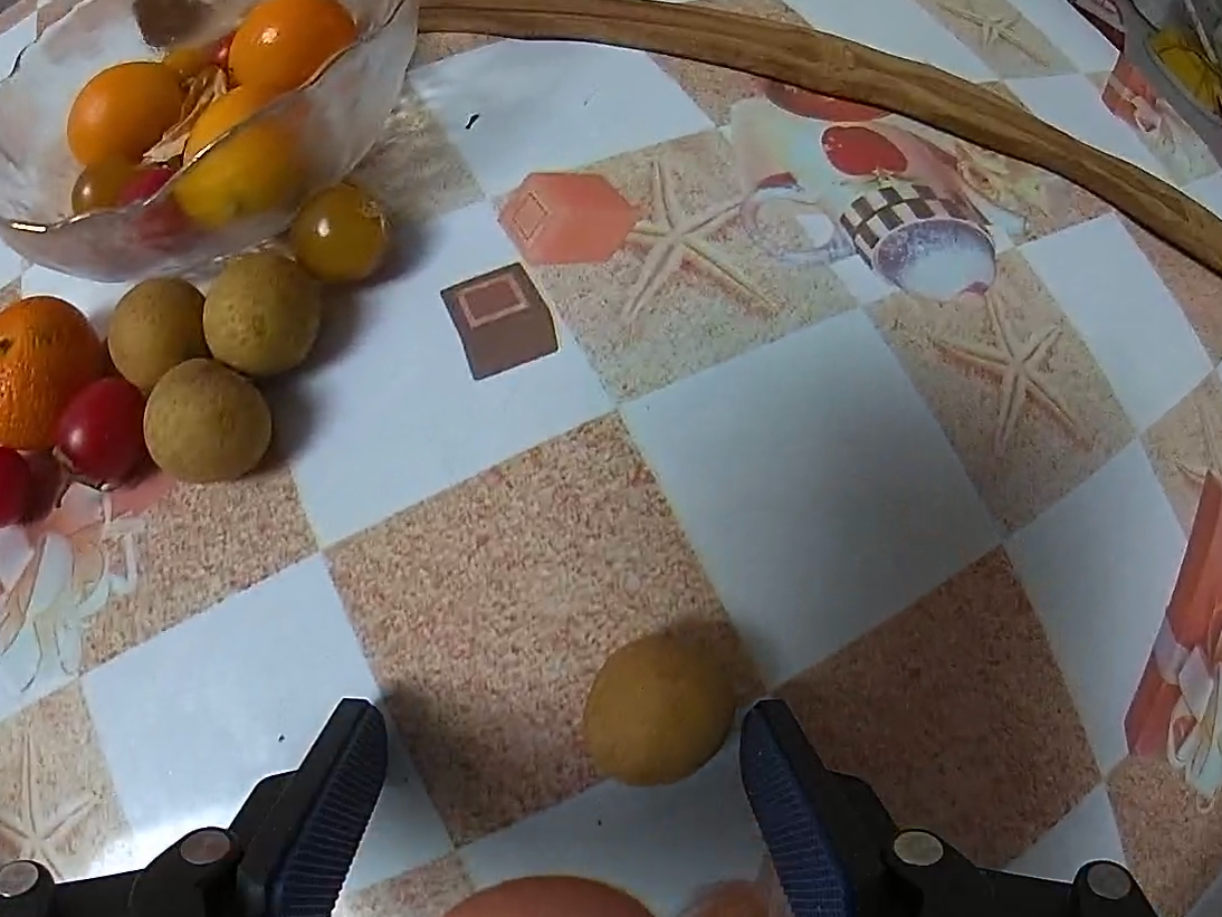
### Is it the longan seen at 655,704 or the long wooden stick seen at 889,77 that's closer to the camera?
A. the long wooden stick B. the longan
B. the longan

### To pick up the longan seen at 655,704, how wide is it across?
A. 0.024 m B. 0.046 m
A. 0.024 m

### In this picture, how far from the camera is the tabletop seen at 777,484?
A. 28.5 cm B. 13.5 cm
B. 13.5 cm

